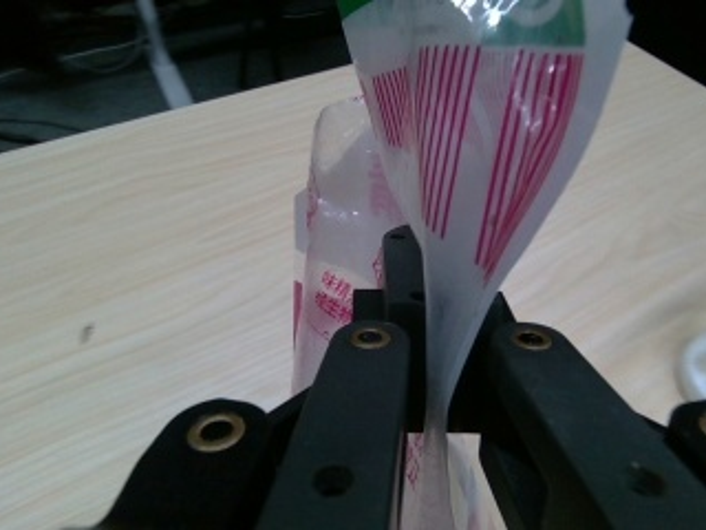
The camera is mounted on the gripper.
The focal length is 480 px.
Q1. Is pixel (126, 325) set back farther from the camera than pixel (159, 135)?
(1) Yes
(2) No
A1. (2) No

Q2. What's the camera depth reading for pixel (429, 460)?
(1) 2.9 cm
(2) 4.2 cm
(3) 6.0 cm
(4) 8.7 cm
A2. (4) 8.7 cm

Q3. Checking: how far is pixel (440, 456) from my camera right now?
(1) 8.6 cm
(2) 5.5 cm
(3) 13.5 cm
A3. (1) 8.6 cm

Q4. Estimate the real-world distance between pixel (67, 509) and pixel (440, 456).
(1) 56.5 cm
(2) 17.3 cm
(3) 25.7 cm
(4) 38.1 cm
A4. (3) 25.7 cm

Q5. Depth reading at pixel (67, 509)?
(1) 12.5 cm
(2) 26.0 cm
A5. (2) 26.0 cm

Q6. How far from the camera would you say pixel (140, 62) is?
(1) 159.5 cm
(2) 112.9 cm
(3) 225.3 cm
A6. (1) 159.5 cm

